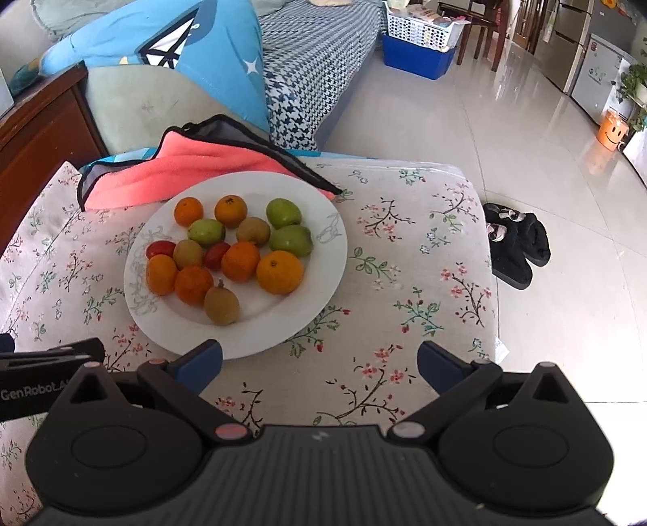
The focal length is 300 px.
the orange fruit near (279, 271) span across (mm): 36
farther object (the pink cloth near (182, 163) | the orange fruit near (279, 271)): pink cloth
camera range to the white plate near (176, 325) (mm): 215
